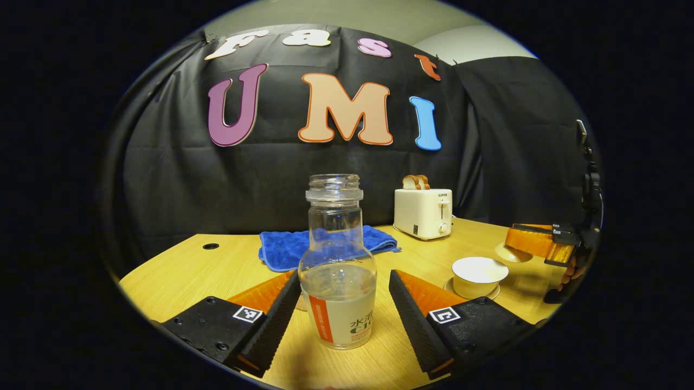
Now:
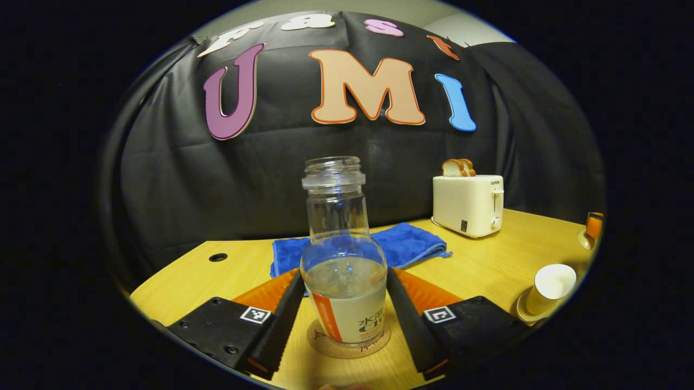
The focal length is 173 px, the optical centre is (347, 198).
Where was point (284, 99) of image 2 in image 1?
[277, 117]
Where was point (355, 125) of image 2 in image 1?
[332, 144]
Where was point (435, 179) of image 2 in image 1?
[396, 191]
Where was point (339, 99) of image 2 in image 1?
[321, 122]
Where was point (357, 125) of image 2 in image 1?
[334, 144]
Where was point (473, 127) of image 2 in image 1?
[437, 146]
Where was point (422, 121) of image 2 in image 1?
[389, 142]
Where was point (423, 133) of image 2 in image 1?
[390, 152]
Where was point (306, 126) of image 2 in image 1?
[293, 142]
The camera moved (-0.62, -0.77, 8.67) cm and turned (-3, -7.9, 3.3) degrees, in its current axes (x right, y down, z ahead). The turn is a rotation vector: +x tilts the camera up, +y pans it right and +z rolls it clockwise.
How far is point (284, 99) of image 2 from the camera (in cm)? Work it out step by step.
Same point in image 1: (277, 117)
Lens distortion: too large to triangulate
Depth ≈ 29.7 cm
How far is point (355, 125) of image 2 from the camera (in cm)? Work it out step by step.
Same point in image 1: (332, 144)
Lens distortion: too large to triangulate
Depth ≈ 33.9 cm
